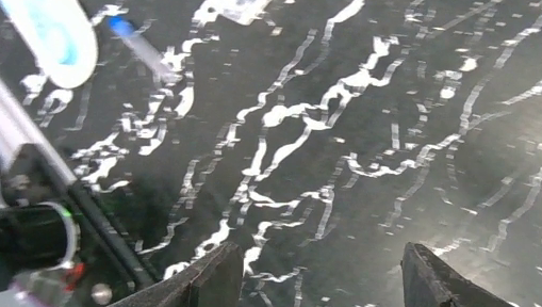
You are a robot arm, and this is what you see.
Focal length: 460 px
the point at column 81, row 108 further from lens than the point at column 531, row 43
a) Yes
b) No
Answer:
a) Yes
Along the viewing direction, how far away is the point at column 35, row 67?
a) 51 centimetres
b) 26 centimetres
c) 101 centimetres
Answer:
a) 51 centimetres
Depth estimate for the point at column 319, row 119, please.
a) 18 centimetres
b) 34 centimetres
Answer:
b) 34 centimetres
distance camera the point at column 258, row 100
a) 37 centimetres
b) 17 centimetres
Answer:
a) 37 centimetres
